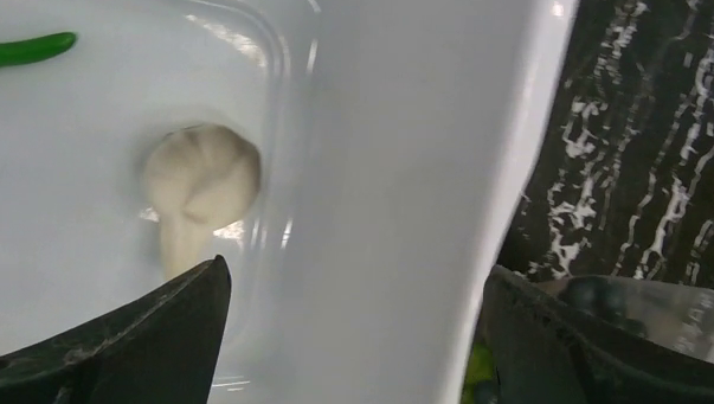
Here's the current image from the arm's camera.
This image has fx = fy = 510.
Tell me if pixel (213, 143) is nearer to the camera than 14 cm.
no

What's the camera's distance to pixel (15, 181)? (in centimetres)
24.3

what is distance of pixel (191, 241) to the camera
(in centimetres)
25.8

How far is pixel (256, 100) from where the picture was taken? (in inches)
10.8

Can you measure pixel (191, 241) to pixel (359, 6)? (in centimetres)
14.2

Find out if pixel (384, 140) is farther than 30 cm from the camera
no

